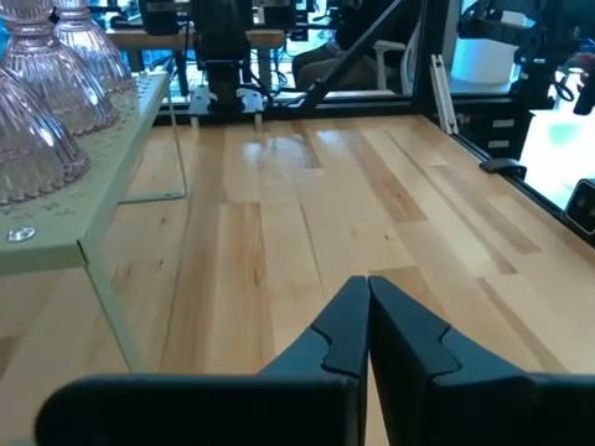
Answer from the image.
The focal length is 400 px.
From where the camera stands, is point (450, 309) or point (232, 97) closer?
Point (450, 309)
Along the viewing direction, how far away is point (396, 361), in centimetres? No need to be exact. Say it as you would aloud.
Seven centimetres
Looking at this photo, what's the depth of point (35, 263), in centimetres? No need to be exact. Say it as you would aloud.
Sixteen centimetres
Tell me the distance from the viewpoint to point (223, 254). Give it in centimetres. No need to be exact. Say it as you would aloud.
Forty centimetres
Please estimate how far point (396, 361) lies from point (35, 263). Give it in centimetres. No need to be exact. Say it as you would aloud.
Fifteen centimetres
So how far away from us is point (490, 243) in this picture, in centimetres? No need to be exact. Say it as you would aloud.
Forty centimetres
